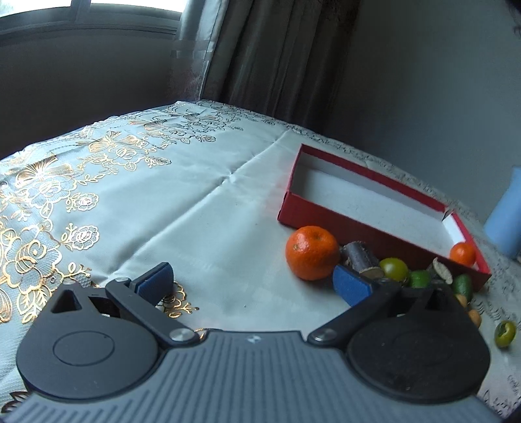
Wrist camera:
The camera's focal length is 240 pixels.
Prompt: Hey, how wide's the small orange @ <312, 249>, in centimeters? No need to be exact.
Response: 4 centimeters

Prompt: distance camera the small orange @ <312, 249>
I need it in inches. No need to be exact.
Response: 7 inches

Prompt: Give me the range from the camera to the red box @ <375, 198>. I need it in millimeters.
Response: 359 millimeters

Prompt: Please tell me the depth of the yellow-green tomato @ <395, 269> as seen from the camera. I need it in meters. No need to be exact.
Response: 0.18 meters

